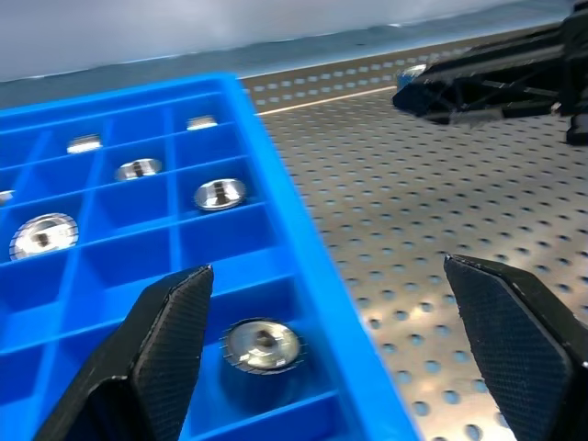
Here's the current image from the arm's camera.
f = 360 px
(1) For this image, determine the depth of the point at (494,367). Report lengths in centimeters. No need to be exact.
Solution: 8 cm
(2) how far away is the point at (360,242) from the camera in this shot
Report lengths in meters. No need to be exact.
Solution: 0.28 m
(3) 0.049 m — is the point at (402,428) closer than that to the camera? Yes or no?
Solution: No
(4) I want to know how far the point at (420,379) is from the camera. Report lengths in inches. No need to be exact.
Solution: 8 in
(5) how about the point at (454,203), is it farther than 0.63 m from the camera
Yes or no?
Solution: No
